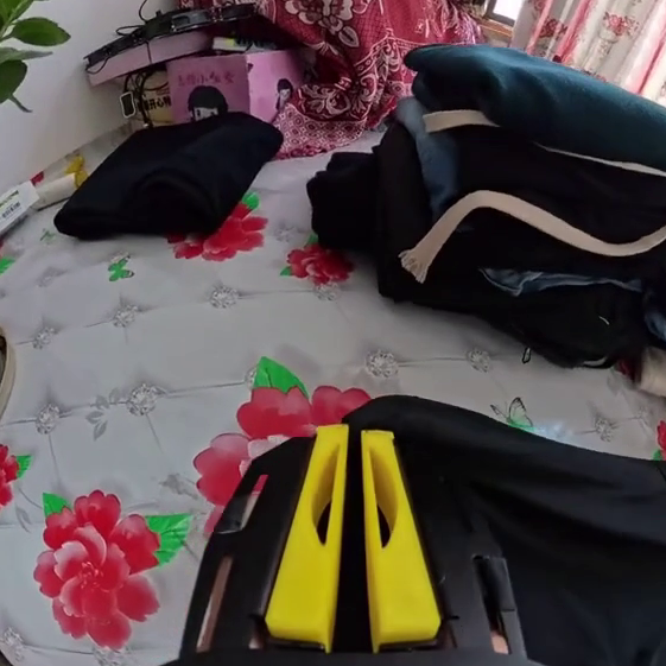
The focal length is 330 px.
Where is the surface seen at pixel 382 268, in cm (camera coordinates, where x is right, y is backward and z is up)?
(5.0, -34.4, 6.7)

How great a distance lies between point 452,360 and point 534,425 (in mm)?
110

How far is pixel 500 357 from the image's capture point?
0.342 metres

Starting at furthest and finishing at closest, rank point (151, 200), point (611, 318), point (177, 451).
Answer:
point (151, 200) → point (611, 318) → point (177, 451)

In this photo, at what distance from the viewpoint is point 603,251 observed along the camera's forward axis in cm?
21.8

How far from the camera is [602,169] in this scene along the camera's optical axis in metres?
0.202

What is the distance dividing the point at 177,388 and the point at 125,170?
399 millimetres

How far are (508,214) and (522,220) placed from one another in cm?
1.5

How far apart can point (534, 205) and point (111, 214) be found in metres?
0.482

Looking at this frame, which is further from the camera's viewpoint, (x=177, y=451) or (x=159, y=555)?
(x=177, y=451)

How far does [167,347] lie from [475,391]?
0.308m

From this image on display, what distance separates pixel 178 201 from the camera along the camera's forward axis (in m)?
0.373

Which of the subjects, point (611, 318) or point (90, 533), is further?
point (611, 318)

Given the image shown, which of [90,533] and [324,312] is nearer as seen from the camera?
[90,533]

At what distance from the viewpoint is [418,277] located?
11.70 inches

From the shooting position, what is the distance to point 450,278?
31.6 centimetres

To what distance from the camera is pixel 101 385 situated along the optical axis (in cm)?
28.2

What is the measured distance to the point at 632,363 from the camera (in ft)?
1.208

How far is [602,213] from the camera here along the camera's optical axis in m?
0.214

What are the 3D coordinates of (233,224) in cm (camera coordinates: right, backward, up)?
(-13.2, -43.8, 14.8)

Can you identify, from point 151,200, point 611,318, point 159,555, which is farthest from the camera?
point 151,200

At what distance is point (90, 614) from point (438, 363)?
0.387 m

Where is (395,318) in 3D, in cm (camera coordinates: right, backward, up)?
(6.6, -35.7, 1.7)
